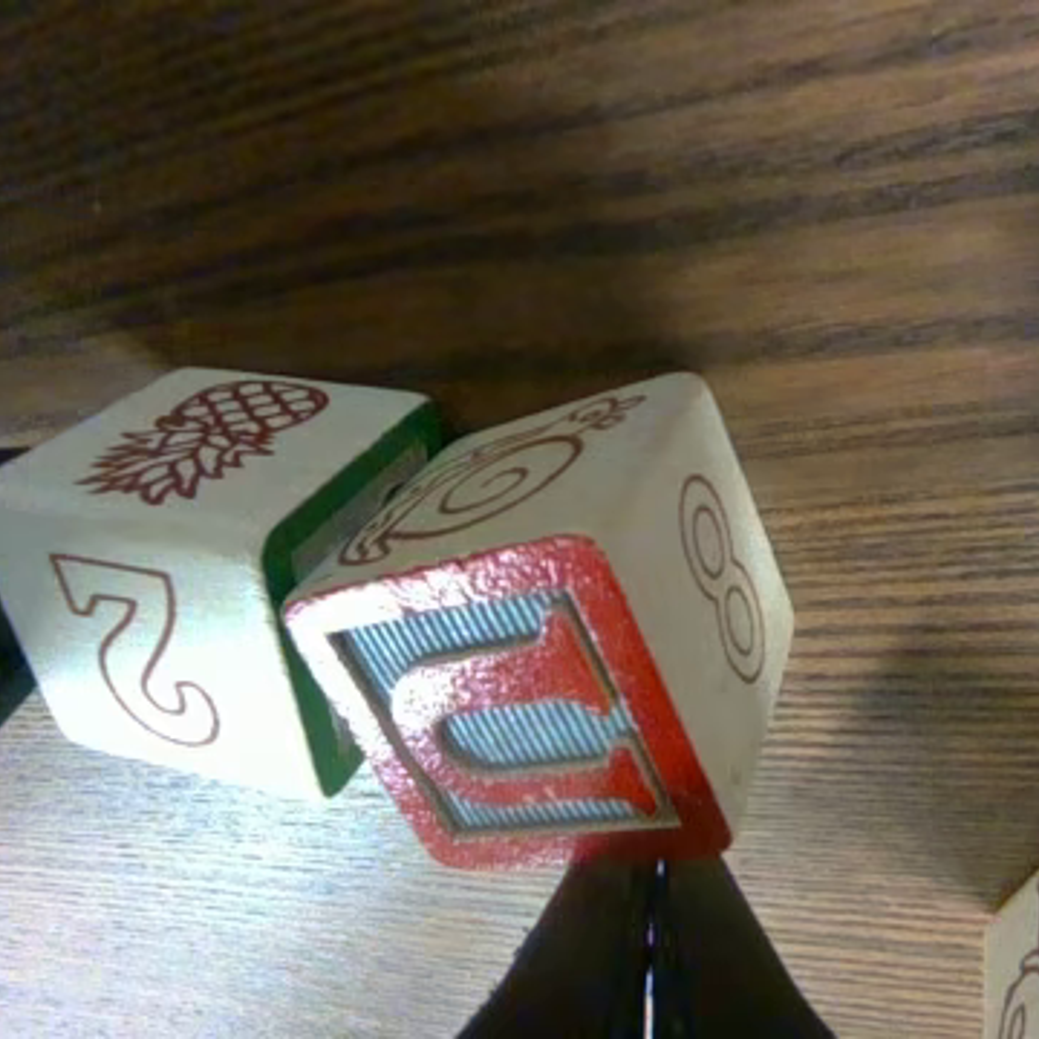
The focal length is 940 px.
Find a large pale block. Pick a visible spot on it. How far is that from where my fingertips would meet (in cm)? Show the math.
Where the fingertips would meet: at (645, 860), depth: about 9.5 cm
Large pale block: at (151, 523), depth: about 7.5 cm
Ahead = object depth - fingertip depth = 7.5 - 9.5 = -2.0 cm
Right of the fingertips: about -4.0 cm
Down from the fingertips: about -3.4 cm
Distance = sqrt(ahead^2 + right^2 + down^2) = sqrt((-2.0)^2 + (-4.0)^2 + (-3.4)^2) = 5.6 cm
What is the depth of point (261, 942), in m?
0.163
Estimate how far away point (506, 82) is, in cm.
7.9
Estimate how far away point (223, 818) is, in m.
0.147
